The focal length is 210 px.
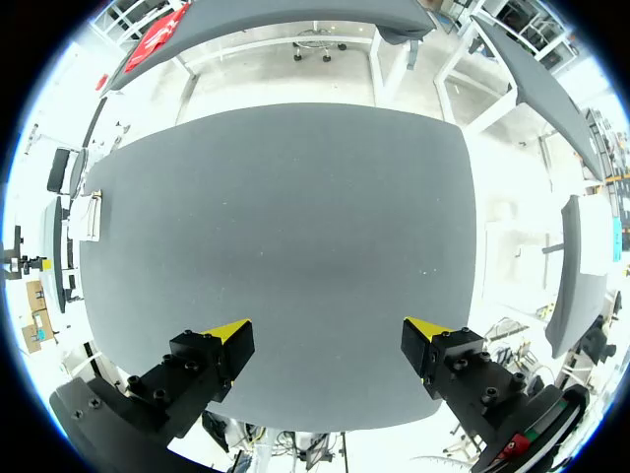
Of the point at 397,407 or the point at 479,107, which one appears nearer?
the point at 397,407

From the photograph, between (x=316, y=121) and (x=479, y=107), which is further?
(x=479, y=107)

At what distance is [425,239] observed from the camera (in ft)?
1.089

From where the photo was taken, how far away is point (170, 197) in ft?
1.083

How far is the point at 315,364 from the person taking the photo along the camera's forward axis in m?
0.330

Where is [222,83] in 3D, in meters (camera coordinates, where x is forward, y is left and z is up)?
(1.102, 0.804, 1.251)

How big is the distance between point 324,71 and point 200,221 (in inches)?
56.17

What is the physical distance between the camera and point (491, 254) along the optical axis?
3.557ft

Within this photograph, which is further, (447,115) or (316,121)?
(447,115)

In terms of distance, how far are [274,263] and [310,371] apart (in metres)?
0.208

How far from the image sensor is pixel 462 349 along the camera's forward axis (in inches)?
2.77

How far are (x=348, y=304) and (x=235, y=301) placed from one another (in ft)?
0.640

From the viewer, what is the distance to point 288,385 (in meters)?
0.330

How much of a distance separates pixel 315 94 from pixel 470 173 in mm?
1190

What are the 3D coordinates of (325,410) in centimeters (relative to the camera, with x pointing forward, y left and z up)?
(33.1, 0.3, -34.2)

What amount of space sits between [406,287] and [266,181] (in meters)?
0.296

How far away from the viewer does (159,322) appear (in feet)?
1.082

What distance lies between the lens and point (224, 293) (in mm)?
330

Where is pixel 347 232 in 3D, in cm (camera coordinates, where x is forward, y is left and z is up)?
(33.1, -3.4, 2.0)

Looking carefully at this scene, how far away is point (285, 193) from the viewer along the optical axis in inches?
13.02

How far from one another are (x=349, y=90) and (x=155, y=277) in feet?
4.701
